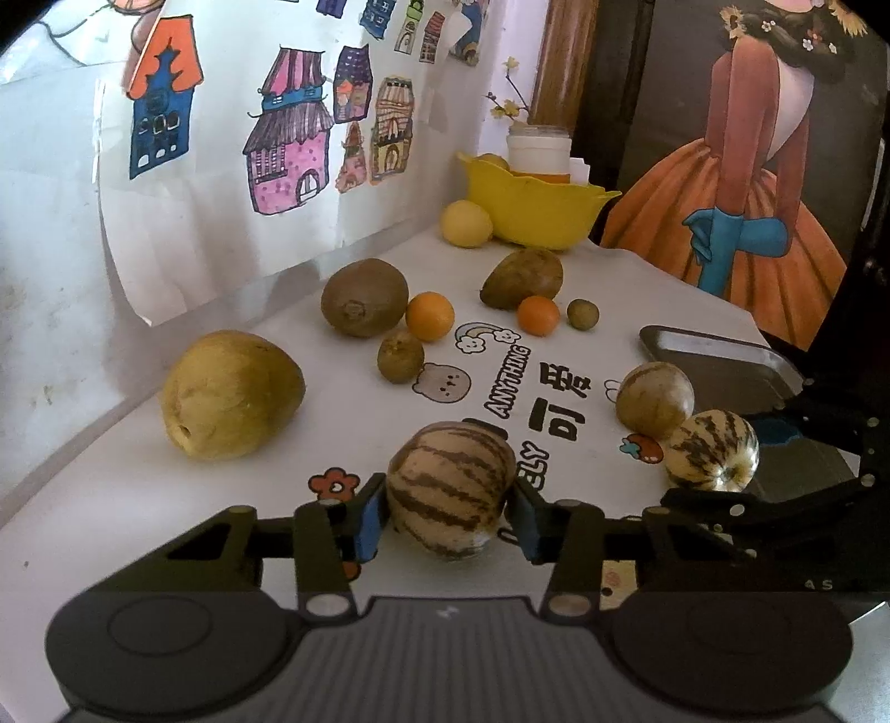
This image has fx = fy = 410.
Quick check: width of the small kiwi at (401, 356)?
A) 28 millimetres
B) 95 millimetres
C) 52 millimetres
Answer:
A)
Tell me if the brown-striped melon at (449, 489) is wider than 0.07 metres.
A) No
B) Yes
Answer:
A)
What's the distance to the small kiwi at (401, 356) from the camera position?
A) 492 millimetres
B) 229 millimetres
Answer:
B)
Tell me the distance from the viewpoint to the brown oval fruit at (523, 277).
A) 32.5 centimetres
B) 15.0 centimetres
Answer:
A)
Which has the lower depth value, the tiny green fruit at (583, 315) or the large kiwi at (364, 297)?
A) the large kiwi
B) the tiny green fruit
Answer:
A)
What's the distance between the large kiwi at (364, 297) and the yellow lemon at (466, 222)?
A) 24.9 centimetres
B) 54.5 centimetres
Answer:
A)
